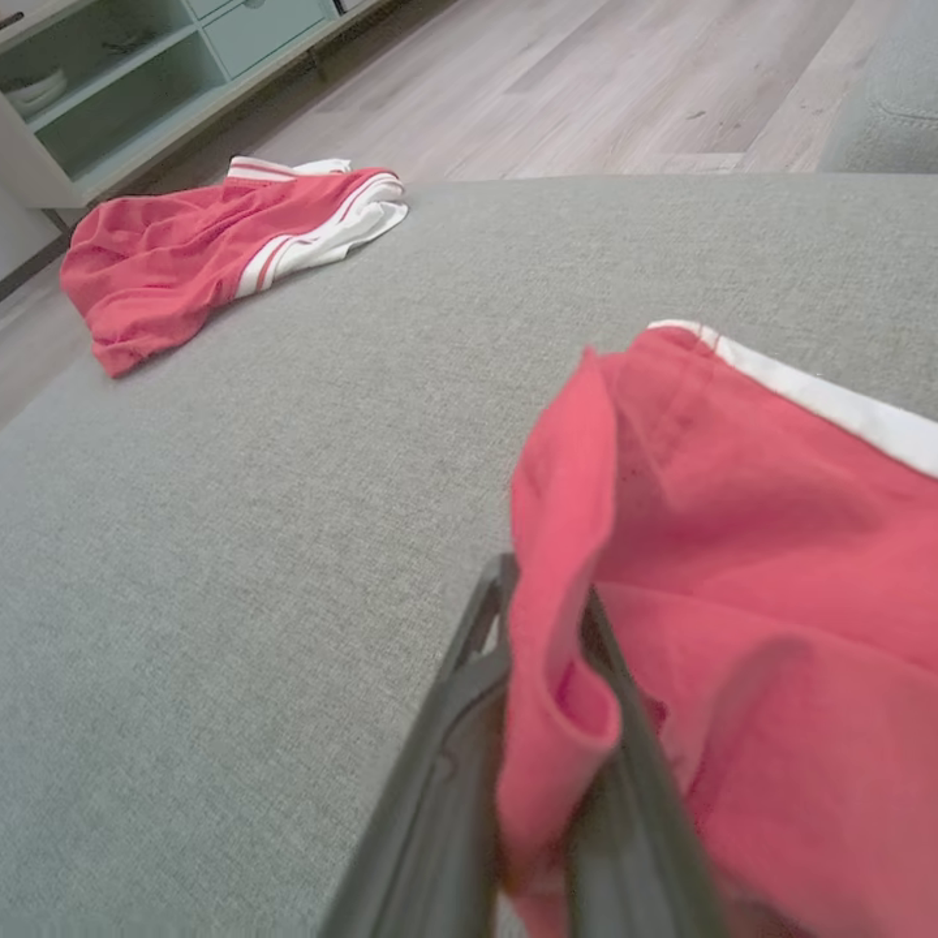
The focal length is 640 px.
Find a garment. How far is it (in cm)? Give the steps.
Position in the image: (175, 252)
Endpoints: (77, 306), (349, 168)
Span in the image = √((349 − 77)² + (306 − 168)²) = 305 px
True span ≈ 20.6 cm
Distance from the camera = focal length × true span ÷ span in the image = 640 × 20.6 ÷ 305 = 43.2 cm
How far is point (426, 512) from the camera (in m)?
0.233
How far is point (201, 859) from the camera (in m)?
0.192
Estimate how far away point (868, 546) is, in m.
0.156
